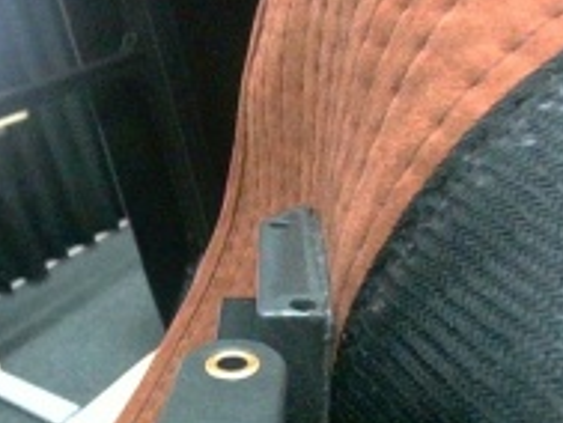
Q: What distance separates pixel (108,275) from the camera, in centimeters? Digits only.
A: 229.3
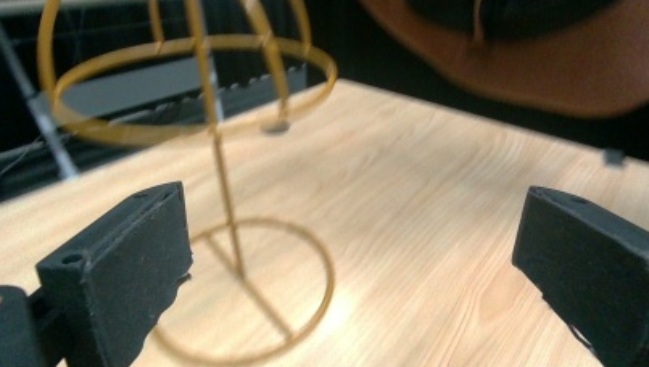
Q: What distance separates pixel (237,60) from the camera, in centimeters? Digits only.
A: 239.3
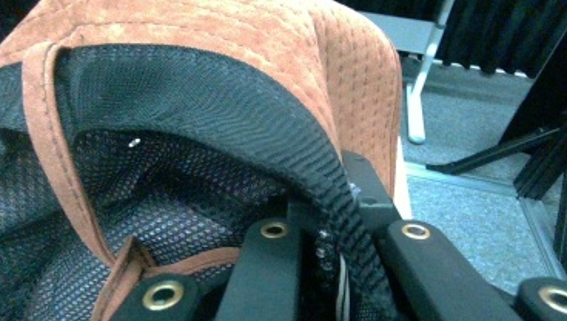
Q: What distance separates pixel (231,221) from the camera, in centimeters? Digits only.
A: 8.5
